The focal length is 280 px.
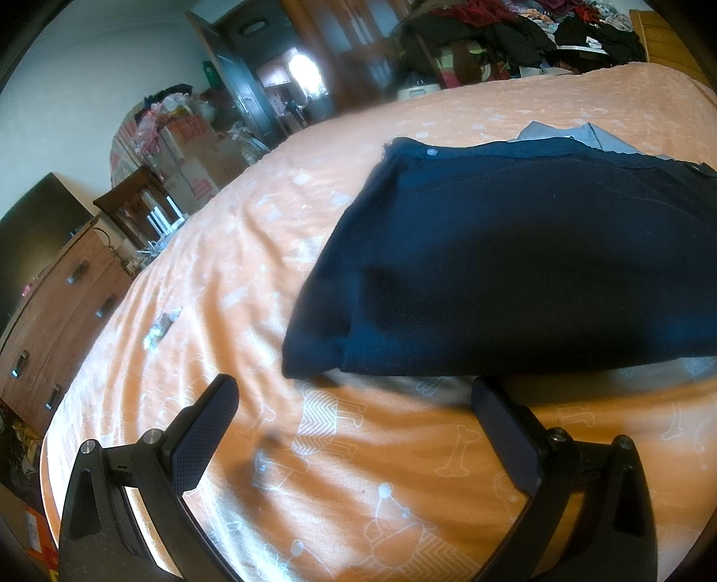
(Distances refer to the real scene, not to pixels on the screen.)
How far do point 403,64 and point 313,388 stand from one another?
1.720 m

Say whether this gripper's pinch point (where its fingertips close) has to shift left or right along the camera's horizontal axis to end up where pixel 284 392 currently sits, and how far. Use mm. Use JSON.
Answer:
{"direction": "left", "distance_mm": 39}

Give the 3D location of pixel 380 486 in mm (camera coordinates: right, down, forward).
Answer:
(9, 71, 87)

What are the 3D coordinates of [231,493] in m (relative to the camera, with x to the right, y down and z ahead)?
(-0.061, 0.094, 0.097)

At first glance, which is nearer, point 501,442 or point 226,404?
point 501,442

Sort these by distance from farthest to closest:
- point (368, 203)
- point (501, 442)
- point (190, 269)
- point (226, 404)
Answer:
1. point (190, 269)
2. point (368, 203)
3. point (226, 404)
4. point (501, 442)

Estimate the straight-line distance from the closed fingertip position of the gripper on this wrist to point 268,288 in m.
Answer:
0.118

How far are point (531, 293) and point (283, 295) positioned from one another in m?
0.165

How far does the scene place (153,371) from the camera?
0.633ft

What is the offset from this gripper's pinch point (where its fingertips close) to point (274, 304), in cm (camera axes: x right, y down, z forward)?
(-6.1, -3.0, 6.7)

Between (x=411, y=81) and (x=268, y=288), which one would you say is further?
(x=411, y=81)

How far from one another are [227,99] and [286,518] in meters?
2.486

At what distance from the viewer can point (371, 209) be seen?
0.188m

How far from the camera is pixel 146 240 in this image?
47.73 inches

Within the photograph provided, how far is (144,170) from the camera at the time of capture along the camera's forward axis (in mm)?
1165

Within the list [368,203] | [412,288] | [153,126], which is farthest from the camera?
[153,126]

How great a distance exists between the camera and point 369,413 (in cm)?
11.3

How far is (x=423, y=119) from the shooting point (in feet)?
1.538

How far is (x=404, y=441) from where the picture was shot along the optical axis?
0.098 metres

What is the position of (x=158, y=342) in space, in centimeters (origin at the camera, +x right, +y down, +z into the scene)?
(-20.1, 4.4, 22.2)

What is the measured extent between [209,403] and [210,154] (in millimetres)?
1770

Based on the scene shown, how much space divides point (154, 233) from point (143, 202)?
21.9 centimetres

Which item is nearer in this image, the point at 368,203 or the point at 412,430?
the point at 412,430

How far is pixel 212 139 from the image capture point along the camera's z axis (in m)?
1.380

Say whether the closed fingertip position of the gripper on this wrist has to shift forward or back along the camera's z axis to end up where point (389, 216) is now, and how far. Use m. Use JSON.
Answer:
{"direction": "forward", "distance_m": 0.050}

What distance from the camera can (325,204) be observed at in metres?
0.295

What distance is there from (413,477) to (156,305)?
1.194 feet
